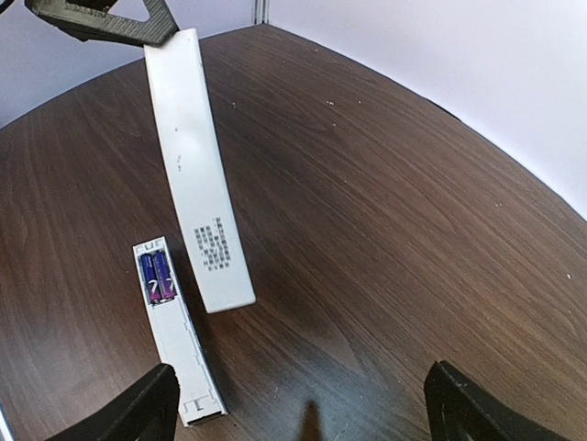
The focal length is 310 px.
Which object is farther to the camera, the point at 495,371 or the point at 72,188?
the point at 72,188

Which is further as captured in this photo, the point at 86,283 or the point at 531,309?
the point at 531,309

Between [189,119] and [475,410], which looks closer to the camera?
[475,410]

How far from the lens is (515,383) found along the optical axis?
0.688ft

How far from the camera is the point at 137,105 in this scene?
398 mm

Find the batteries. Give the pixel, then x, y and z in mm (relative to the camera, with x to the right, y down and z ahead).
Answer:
(157, 276), at (-110, 45, 224)

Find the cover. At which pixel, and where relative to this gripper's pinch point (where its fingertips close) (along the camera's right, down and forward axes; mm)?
[197, 175], offset (-51, -76, 56)

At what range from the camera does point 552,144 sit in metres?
0.373

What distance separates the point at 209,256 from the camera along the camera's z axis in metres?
0.159

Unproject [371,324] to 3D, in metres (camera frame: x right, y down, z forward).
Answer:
(0.060, 0.087, 0.241)

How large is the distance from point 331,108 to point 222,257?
333mm

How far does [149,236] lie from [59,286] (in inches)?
4.05

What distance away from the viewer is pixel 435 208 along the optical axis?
1.082ft

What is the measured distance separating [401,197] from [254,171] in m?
0.164

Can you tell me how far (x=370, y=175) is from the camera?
0.348 metres

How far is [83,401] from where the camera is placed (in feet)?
0.560

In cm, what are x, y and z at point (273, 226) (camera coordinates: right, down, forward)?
(-2.3, 0.7, 29.2)

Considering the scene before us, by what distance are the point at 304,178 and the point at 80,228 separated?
245 millimetres

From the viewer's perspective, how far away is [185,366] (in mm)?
184
